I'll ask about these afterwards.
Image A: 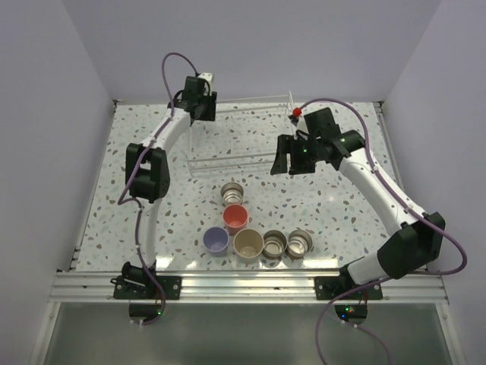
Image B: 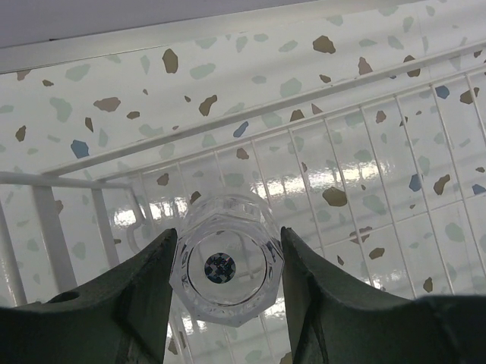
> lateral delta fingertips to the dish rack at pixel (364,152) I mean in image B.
10.7 centimetres to the right, roughly.
